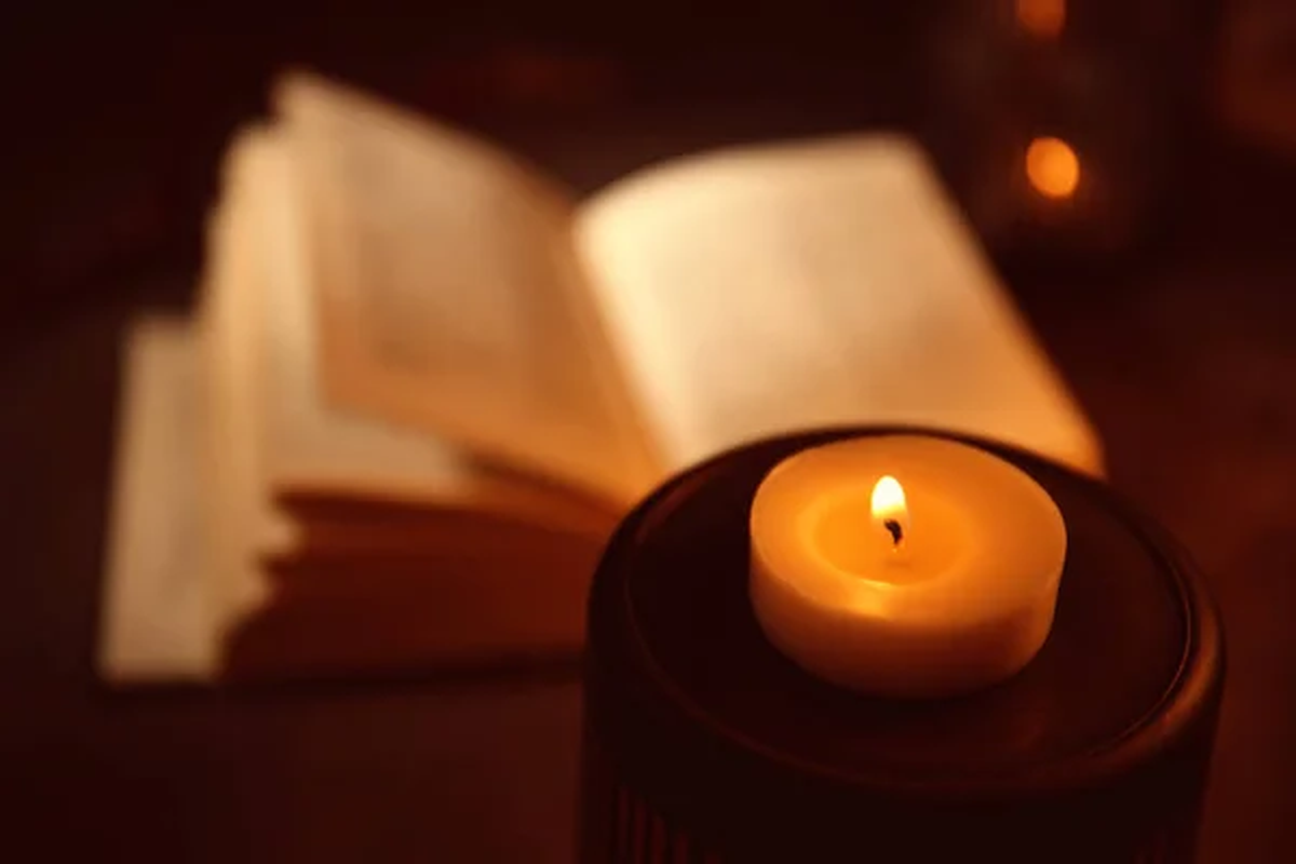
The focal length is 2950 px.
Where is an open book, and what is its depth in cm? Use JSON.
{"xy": [515, 379], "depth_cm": 57.8}
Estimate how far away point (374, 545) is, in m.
0.546
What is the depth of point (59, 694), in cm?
54.7
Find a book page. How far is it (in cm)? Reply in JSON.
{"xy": [815, 301], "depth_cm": 64.2}
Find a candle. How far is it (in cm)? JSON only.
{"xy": [906, 564], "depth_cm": 39.1}
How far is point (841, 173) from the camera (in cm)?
68.4
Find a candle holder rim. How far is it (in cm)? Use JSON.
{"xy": [979, 787], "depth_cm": 36.2}
